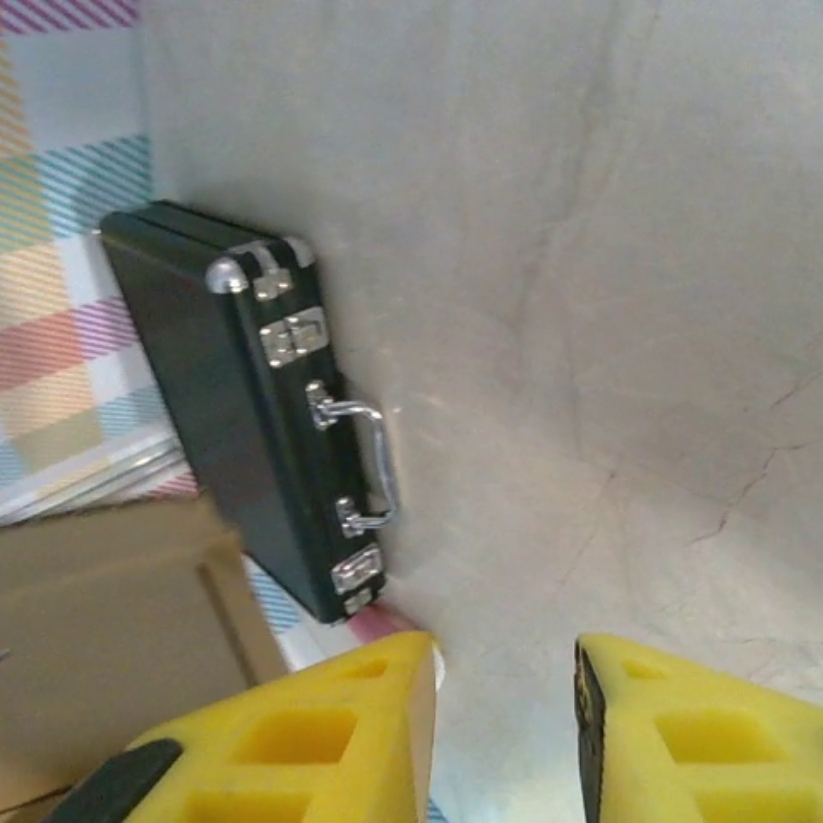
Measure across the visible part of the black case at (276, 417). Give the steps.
Real size ≈ 31.8 cm
Endpoints: (187, 209), (358, 610)
Size in pixels = √((358 - 187)² + (610 - 209)²) = 436 px
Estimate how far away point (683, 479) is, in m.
0.278
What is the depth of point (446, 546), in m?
0.456
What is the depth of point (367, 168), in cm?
33.6
